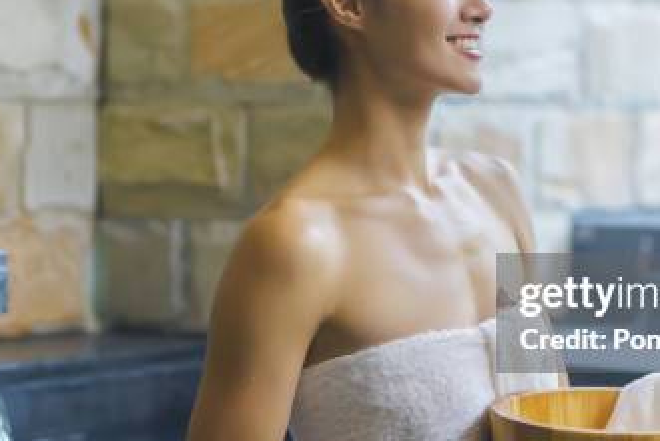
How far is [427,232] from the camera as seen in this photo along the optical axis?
12.6 ft

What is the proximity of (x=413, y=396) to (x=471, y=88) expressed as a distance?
415mm

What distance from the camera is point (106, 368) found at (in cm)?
554

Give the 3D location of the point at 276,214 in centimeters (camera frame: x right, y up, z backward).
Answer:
(-6, 1, -364)

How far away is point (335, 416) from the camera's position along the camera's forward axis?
12.1 ft

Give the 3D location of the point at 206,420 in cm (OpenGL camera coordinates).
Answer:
(-14, -23, -358)

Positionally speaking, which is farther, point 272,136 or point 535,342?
point 272,136

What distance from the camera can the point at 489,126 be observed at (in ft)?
20.2

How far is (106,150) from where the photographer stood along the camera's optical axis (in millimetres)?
6186

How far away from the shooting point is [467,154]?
4154 mm

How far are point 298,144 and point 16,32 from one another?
58 centimetres

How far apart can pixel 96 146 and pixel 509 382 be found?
252 centimetres

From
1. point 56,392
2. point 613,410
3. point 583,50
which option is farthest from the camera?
point 583,50

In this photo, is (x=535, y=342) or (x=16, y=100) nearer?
(x=535, y=342)

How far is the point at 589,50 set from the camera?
21.7 feet

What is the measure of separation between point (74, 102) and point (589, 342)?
1312 millimetres

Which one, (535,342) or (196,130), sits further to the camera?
(196,130)

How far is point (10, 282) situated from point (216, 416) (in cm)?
240

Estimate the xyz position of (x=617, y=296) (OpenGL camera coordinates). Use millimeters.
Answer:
(569, -150, -6061)

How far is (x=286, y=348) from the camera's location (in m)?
3.58

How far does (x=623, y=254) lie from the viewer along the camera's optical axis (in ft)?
20.8

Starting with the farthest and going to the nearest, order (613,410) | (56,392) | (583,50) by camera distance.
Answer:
(583,50), (56,392), (613,410)

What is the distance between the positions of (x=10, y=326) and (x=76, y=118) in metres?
0.47
